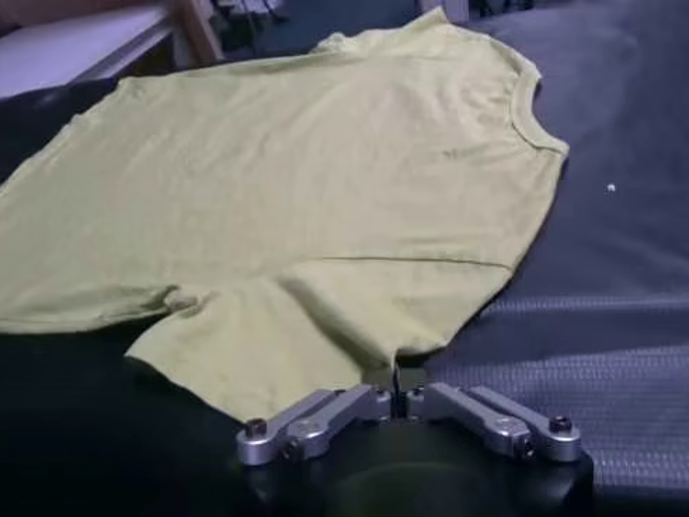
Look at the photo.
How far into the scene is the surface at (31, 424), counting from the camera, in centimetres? Depth: 27.9 cm.
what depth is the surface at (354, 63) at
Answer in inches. Close to 22.4 in.
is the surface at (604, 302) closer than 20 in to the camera Yes
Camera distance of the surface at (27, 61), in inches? Roughly 42.1 in from the viewpoint.
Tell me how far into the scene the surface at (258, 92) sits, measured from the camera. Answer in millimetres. Maybe 571 mm.
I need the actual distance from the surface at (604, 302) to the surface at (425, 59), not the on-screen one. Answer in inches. They're about 15.2 in apart.
